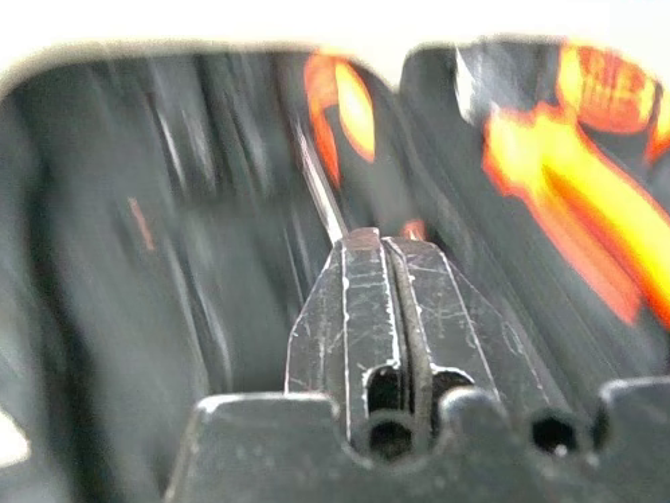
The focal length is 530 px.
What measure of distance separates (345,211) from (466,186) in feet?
0.17

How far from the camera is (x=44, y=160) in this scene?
17.8 cm

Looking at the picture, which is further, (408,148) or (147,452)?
(408,148)

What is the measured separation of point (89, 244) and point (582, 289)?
0.17 metres

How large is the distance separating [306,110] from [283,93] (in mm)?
14

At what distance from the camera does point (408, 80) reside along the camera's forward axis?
24.0 centimetres

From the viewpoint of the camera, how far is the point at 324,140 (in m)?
0.20

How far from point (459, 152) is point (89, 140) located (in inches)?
5.55

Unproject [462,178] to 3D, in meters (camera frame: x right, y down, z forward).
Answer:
(0.050, -0.029, 0.206)

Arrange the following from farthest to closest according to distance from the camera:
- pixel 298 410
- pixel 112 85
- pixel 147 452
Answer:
pixel 112 85, pixel 147 452, pixel 298 410

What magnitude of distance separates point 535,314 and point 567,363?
0.02 metres

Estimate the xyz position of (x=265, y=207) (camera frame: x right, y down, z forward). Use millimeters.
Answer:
(-24, -15, 183)

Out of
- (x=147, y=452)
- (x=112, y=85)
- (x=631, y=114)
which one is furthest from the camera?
(x=631, y=114)

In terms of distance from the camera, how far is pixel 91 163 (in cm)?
18.2

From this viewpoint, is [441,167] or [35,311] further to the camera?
[441,167]

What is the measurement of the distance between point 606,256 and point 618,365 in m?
0.04

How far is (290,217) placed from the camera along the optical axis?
0.18 metres

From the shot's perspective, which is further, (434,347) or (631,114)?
(631,114)

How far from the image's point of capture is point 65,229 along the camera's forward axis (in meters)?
0.17

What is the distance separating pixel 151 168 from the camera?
0.603 ft

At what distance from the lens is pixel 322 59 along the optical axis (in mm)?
228

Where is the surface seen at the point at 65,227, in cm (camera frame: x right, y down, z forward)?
(-8.5, -0.7, 16.6)

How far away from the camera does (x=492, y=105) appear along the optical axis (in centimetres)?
23.1
